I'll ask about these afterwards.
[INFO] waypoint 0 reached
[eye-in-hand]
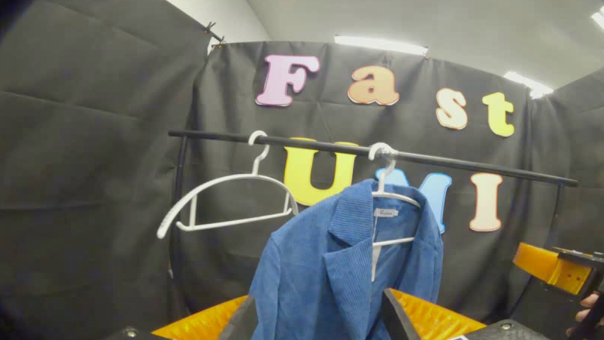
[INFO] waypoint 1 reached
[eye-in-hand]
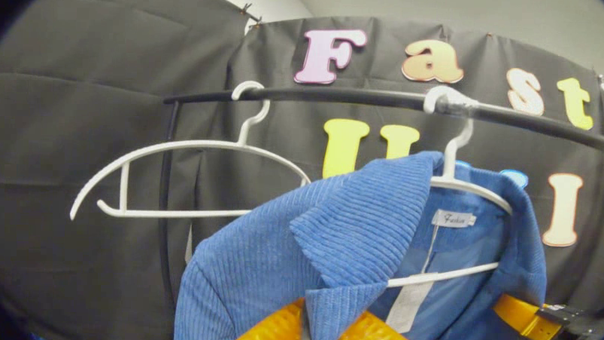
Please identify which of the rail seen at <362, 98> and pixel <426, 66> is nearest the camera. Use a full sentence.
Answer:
For the rail seen at <362, 98> versus pixel <426, 66>, closer to the camera is the rail seen at <362, 98>.
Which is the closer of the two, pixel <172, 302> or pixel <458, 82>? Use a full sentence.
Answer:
The nearer to the camera, of pixel <172, 302> and pixel <458, 82>, is pixel <172, 302>.
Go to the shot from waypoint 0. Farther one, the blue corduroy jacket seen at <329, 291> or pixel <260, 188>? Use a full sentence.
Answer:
Of the pair the blue corduroy jacket seen at <329, 291> and pixel <260, 188>, the one farther out is pixel <260, 188>.
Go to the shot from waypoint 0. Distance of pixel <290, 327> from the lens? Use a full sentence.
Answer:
Along the camera's viewing axis, pixel <290, 327> is 0.341m out.
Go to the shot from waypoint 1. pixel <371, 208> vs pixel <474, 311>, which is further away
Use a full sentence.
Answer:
From the camera's viewpoint, the farther of pixel <371, 208> and pixel <474, 311> is pixel <474, 311>.
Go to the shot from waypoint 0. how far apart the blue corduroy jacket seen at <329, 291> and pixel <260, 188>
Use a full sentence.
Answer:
Taking depth into account, the blue corduroy jacket seen at <329, 291> and pixel <260, 188> are 0.756m apart.
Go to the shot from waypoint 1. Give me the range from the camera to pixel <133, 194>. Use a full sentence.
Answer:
The estimated depth of pixel <133, 194> from the camera is 0.788m.
